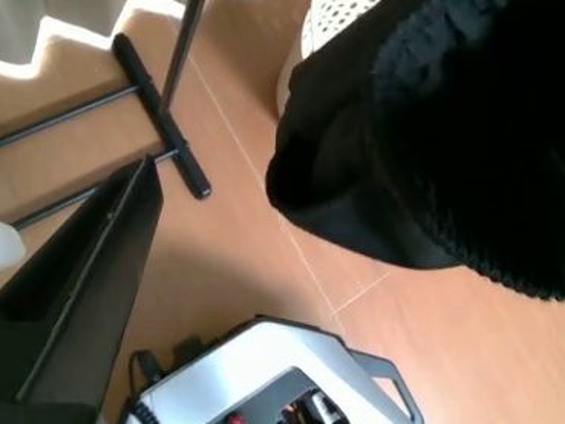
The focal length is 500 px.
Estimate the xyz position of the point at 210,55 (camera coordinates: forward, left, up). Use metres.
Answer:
(1.160, 0.165, 0.365)

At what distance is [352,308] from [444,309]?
254 millimetres

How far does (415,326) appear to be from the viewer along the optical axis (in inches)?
47.62

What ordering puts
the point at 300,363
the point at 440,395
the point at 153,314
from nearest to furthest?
the point at 300,363 < the point at 153,314 < the point at 440,395

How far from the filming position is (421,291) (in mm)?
1228

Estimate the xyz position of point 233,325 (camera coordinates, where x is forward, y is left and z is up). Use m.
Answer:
(1.073, 0.100, -0.237)

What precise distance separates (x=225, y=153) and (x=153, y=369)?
497mm

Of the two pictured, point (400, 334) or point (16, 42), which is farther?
point (400, 334)

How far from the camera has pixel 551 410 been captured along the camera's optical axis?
50.54 inches

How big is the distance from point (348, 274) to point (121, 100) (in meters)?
0.637

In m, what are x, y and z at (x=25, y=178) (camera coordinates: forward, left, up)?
(0.998, 0.498, 0.067)

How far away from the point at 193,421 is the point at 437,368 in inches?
26.11

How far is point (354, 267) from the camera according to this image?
3.890 ft

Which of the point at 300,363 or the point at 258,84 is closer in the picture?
the point at 300,363

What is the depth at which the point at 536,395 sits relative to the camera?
1.280 metres

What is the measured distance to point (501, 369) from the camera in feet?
4.135

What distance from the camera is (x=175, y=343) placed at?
1.032 meters

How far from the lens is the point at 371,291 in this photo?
1.188 metres

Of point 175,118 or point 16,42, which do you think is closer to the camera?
point 16,42

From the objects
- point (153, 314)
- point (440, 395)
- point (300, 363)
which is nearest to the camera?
point (300, 363)

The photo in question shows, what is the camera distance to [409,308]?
1212 mm

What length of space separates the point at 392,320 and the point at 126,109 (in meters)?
0.774

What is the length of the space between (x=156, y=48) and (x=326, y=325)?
72.9cm
